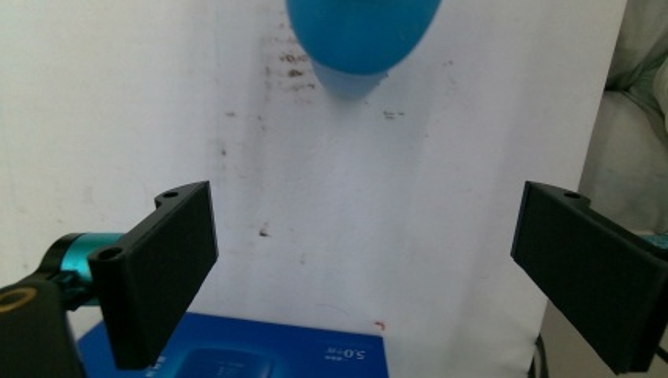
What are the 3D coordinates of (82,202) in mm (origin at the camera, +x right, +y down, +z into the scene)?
(-217, 11, 293)

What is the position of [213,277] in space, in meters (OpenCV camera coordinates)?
(-0.108, 0.080, 0.305)

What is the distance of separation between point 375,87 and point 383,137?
4.0cm

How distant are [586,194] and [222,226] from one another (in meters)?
0.403

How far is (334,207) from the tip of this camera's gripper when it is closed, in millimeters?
175

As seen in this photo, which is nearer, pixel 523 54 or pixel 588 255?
pixel 588 255

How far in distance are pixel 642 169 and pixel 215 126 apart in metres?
0.456

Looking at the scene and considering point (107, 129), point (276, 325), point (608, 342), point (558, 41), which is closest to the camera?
point (608, 342)

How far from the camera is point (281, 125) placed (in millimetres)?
274

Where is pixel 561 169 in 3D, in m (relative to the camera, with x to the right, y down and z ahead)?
(0.185, -0.016, 0.277)

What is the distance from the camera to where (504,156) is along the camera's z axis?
27.6cm

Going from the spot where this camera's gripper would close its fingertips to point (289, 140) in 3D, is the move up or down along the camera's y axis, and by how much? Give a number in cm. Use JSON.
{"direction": "up", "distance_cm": 4.6}

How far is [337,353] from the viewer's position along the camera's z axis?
0.935ft

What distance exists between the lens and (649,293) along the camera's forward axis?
62 mm

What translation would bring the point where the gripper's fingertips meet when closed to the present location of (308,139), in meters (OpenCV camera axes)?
(-0.031, -0.048, 0.163)

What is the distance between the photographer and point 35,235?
0.987 feet

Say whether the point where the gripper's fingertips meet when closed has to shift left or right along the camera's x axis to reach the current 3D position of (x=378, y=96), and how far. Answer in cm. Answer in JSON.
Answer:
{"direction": "right", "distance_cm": 2.5}

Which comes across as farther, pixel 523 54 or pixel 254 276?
pixel 254 276

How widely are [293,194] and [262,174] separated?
3.1 cm

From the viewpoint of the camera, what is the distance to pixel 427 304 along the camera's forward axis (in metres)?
0.307

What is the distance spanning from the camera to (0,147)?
28.4 cm

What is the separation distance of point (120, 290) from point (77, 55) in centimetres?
28.7

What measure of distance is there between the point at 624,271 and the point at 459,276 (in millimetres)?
247

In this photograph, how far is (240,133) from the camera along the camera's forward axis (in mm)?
277

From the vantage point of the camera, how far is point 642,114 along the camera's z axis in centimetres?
39.3

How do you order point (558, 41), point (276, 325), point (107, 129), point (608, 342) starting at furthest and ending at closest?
point (276, 325)
point (107, 129)
point (558, 41)
point (608, 342)

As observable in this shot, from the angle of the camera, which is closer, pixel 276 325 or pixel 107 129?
pixel 107 129
